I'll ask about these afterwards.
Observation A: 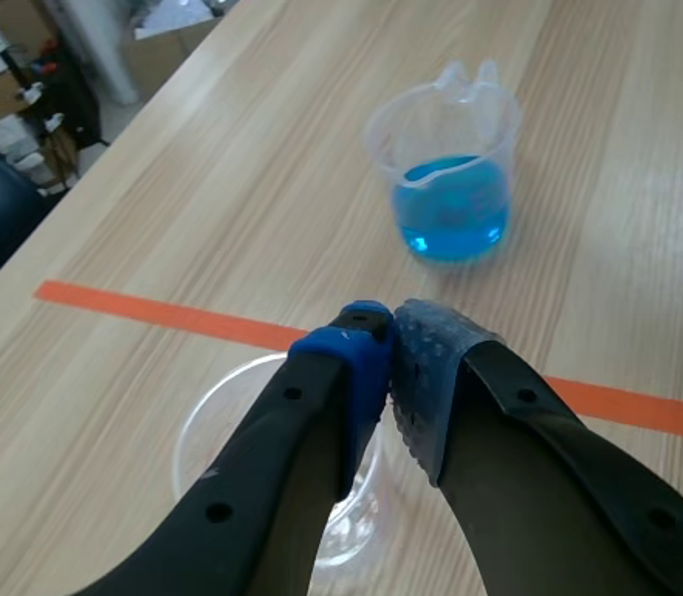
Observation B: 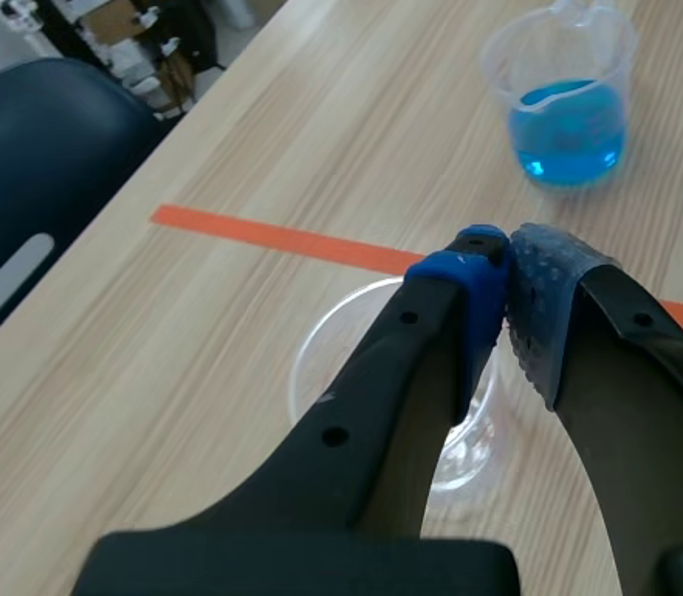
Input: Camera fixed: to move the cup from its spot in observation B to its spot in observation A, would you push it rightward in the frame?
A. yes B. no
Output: B.
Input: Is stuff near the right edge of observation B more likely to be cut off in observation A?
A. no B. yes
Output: A.
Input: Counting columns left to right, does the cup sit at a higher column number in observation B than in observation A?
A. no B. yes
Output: B.
